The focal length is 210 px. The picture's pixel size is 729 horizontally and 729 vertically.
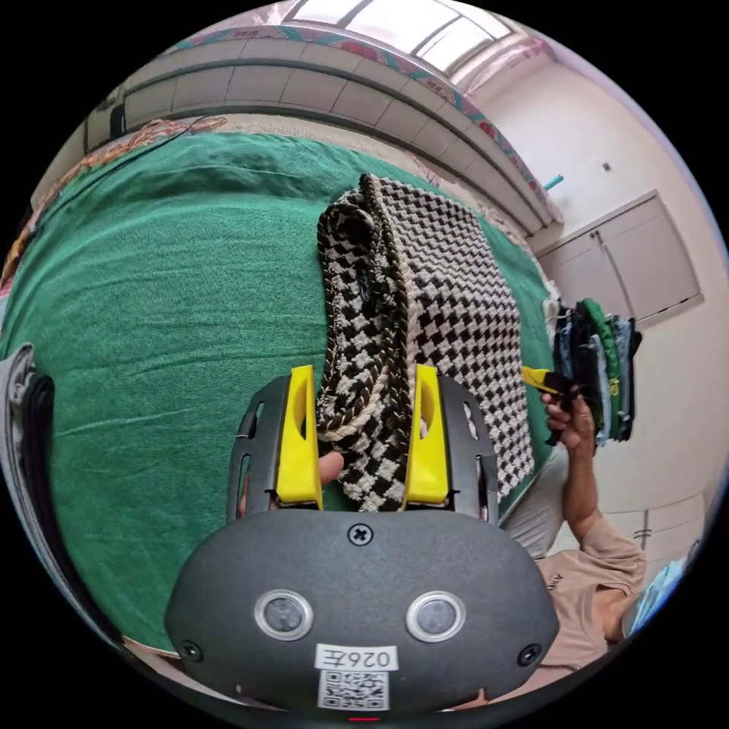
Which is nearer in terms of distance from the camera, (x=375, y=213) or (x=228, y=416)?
(x=228, y=416)

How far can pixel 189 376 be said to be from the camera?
0.545 feet

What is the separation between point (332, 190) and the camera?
309 millimetres

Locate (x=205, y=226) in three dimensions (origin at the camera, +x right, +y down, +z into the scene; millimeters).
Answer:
(-215, -191, 196)

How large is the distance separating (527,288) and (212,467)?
1074 mm

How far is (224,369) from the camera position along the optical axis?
0.184 m

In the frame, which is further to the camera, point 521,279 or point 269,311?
point 521,279

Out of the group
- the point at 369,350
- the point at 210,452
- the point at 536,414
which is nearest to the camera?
the point at 210,452

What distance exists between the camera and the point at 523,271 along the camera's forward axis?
0.734 m

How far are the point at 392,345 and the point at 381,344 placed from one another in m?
0.013

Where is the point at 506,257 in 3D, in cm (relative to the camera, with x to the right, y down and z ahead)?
(52.1, -42.5, 63.5)

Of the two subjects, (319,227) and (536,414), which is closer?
(319,227)

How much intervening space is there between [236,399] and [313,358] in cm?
9.1

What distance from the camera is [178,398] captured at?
0.157 metres

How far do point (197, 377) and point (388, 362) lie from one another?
201mm

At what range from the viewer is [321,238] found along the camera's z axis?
0.246m

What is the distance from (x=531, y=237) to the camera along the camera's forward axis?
6.461 ft

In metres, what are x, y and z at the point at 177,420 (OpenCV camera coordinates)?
(-0.181, 0.047, 0.152)

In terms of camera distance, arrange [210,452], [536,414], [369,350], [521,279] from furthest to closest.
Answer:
[521,279] > [536,414] > [369,350] > [210,452]

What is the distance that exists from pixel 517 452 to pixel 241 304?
0.473m

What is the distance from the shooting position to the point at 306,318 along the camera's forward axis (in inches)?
9.18

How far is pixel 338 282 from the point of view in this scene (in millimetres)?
248

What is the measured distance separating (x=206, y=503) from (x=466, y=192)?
1.225 m
